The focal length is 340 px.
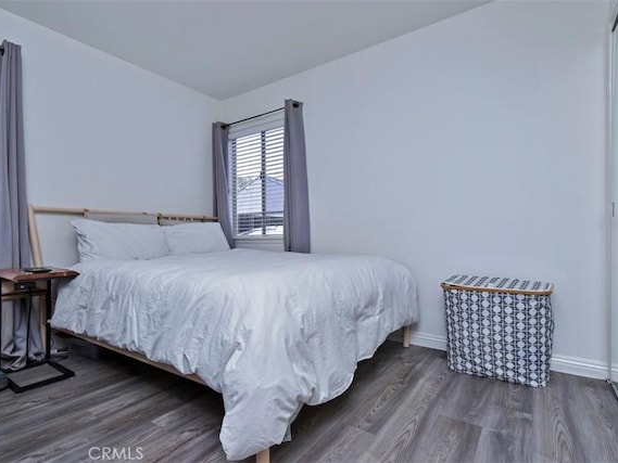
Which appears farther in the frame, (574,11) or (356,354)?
(574,11)

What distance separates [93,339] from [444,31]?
3.13 meters

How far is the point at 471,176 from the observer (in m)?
2.36

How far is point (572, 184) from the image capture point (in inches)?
79.9

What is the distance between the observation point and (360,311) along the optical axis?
1.74 meters

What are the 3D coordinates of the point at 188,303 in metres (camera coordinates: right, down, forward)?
(-0.51, 0.31, 1.45)

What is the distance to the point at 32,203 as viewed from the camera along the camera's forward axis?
7.98 feet

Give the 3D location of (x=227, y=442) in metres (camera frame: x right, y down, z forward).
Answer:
(-0.27, 0.69, 1.11)

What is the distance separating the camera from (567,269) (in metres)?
2.04

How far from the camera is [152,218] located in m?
3.09

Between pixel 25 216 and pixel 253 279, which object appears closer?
pixel 253 279

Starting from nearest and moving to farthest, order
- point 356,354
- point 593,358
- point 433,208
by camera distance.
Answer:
point 356,354 < point 593,358 < point 433,208

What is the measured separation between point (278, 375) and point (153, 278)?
2.95 ft

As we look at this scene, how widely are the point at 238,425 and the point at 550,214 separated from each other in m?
2.10

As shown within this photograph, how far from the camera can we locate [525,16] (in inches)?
85.9

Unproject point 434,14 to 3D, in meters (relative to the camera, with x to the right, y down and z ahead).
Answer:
(0.90, -1.55, 2.43)

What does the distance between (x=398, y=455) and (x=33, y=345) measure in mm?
2428

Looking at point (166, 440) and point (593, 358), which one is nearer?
point (166, 440)

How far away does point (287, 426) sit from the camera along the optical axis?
3.86ft

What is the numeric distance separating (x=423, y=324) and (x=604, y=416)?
1129mm

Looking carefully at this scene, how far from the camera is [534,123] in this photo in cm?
214

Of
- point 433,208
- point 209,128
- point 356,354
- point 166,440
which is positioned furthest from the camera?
point 209,128

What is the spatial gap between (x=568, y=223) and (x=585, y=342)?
696mm
